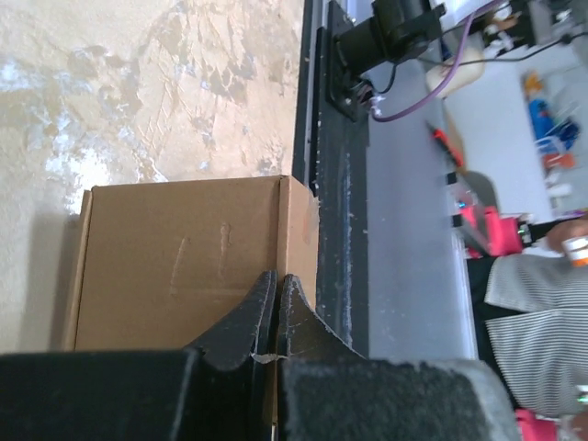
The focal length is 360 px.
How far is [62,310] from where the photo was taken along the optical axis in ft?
0.634

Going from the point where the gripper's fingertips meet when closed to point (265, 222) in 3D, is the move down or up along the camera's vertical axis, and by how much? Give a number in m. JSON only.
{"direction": "up", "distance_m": 0.025}

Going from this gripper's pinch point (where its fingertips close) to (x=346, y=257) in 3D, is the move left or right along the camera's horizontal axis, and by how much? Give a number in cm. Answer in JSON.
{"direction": "right", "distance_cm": 6.5}

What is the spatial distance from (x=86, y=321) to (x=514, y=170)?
2.800 meters

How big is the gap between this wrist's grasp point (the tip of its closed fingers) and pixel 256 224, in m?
0.027

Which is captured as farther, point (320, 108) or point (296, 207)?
point (320, 108)

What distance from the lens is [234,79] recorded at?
0.347m

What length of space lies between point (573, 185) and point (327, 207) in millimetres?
2636

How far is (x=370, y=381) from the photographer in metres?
0.031

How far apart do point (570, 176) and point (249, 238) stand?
290.0cm

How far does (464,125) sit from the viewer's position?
2.706 m

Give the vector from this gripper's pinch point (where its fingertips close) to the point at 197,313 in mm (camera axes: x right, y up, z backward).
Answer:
(-37, -15, -8)

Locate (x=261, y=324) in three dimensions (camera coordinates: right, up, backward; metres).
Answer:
(-0.010, -0.026, -0.093)

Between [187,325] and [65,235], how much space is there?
0.339ft

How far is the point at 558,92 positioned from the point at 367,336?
2.977 m

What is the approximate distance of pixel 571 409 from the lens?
31.50 inches

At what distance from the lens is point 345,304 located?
409 mm

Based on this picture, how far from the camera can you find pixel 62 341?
173mm

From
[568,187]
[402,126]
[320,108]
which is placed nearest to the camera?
[320,108]

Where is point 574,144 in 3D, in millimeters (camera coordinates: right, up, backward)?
(1869, 535, -2407)

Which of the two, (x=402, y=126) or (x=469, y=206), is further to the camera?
(x=469, y=206)

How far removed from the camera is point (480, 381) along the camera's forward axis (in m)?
0.032

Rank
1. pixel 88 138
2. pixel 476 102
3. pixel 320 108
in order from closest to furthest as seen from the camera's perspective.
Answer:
1. pixel 88 138
2. pixel 320 108
3. pixel 476 102

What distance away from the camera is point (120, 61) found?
252 millimetres

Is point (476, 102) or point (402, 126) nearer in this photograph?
point (402, 126)

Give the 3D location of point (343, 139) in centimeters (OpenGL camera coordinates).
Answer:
(5.9, 11.5, -49.0)

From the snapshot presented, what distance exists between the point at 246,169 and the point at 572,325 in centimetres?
80.6
